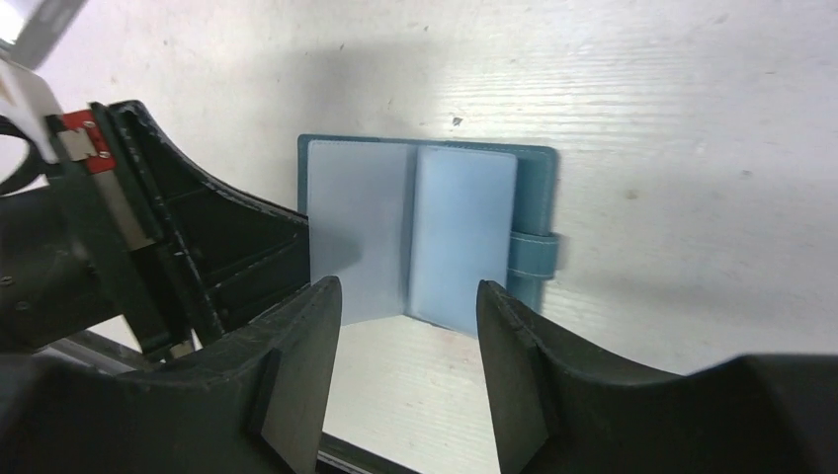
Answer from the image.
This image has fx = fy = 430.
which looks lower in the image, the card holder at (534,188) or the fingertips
The fingertips are lower in the image.
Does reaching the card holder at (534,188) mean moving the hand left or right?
The card holder at (534,188)? right.
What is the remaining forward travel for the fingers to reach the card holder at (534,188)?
It's 7.2cm.
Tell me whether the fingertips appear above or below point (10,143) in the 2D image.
The fingertips appear below point (10,143) in the 2D image.
